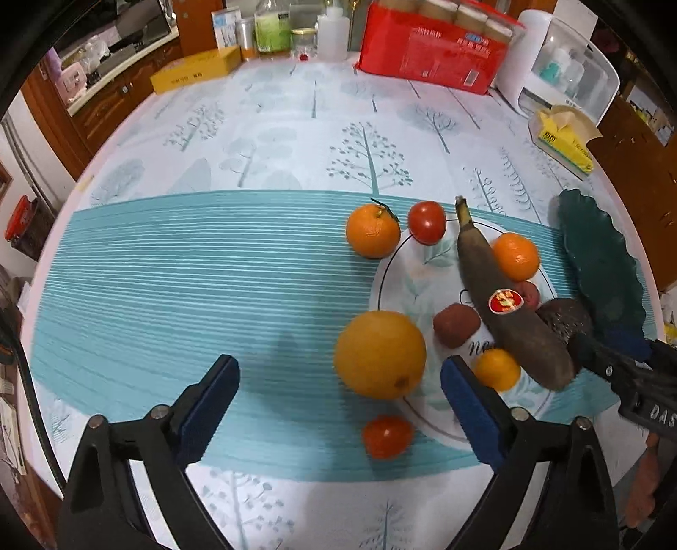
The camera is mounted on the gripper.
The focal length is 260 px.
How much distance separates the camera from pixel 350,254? approx. 0.198m
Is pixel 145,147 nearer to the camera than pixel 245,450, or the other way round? pixel 245,450
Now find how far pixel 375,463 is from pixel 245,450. approx. 0.085m
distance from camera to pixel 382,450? approx. 0.125m
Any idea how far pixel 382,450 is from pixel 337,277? approx. 0.121m
